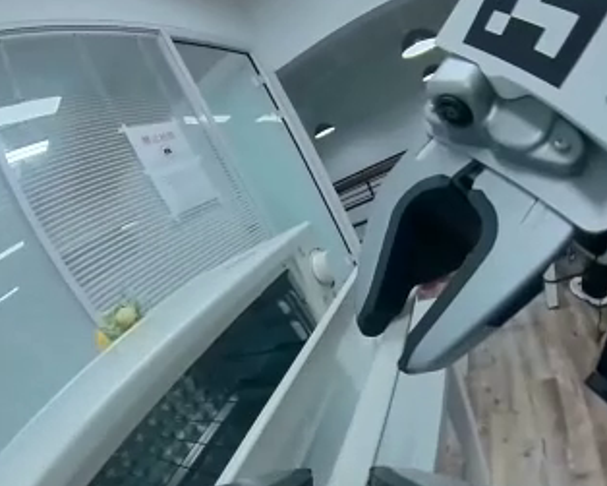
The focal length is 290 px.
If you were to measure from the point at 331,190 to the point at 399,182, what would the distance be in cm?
244.4

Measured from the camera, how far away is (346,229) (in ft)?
8.571

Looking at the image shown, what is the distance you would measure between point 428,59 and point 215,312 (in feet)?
18.403

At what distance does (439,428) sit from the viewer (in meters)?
0.275

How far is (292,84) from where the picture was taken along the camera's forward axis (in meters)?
4.969

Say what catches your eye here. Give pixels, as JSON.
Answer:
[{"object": "door", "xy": [370, 448]}]

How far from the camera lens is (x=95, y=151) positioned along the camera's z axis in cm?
106.7

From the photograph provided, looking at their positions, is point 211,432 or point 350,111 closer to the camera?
point 211,432

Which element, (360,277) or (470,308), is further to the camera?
(360,277)

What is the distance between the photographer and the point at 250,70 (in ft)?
7.276

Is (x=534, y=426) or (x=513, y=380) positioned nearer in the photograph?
(x=534, y=426)

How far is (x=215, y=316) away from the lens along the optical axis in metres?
0.209

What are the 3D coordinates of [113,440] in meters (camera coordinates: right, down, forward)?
(-0.109, 0.101, 0.122)

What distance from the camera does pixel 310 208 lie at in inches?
91.07

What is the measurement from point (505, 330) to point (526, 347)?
18.0 centimetres

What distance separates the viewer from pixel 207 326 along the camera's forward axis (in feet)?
0.659

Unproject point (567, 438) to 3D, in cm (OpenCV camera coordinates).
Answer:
(89.4, 60.1, 60.1)

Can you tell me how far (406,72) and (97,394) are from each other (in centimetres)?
563.4
